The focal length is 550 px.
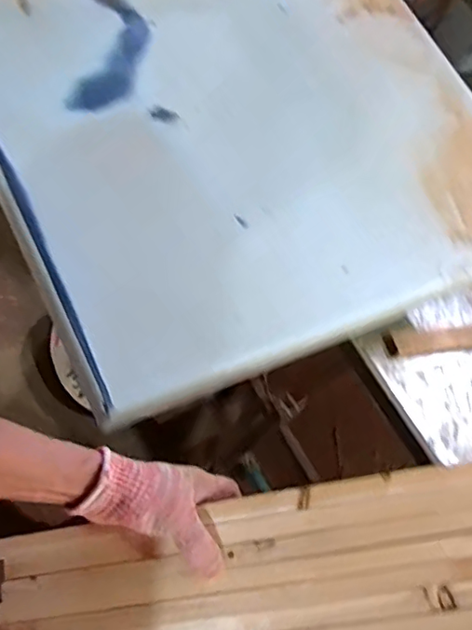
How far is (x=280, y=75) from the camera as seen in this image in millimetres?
1023

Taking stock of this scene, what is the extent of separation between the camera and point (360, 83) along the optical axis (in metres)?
1.059

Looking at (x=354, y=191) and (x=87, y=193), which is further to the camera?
(x=354, y=191)

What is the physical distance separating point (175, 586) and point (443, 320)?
0.851m

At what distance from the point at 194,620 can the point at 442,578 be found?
0.709 ft

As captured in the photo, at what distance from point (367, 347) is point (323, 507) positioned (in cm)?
61.7

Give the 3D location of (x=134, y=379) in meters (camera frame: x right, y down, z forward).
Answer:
(-0.122, 0.079, 0.656)

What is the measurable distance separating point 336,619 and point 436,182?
0.782m

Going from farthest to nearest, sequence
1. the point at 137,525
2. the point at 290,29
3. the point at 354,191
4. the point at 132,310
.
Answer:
the point at 290,29 → the point at 354,191 → the point at 132,310 → the point at 137,525

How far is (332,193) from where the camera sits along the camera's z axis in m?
0.953

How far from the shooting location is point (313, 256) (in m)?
0.837

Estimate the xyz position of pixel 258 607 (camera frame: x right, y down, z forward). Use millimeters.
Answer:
(19, 254, 457)

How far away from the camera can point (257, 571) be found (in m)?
0.466

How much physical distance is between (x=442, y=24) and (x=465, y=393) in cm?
206.7

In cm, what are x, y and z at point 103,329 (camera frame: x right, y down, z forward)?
(-16.2, 1.9, 67.8)

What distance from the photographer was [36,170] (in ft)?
2.436

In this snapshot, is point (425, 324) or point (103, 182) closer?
point (103, 182)

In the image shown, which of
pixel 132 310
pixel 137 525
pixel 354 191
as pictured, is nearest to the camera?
pixel 137 525

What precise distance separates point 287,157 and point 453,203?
0.986 feet

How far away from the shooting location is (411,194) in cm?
98.0

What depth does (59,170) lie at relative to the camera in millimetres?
755

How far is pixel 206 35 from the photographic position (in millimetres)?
1010

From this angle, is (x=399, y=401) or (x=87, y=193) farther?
(x=399, y=401)
